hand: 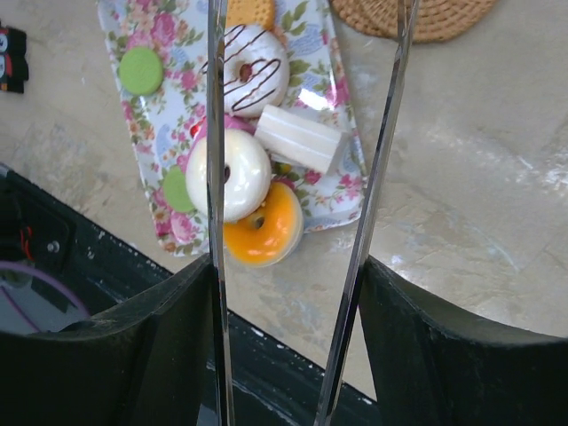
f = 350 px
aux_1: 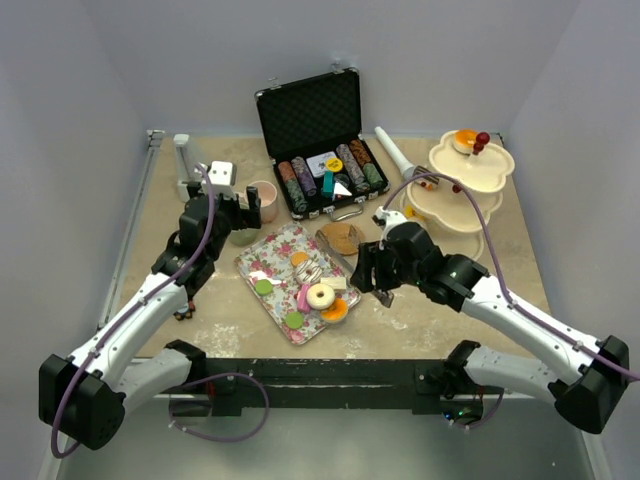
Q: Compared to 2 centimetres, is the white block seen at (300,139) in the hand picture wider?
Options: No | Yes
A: Yes
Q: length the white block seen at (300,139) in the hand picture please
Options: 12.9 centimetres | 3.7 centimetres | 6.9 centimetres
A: 6.9 centimetres
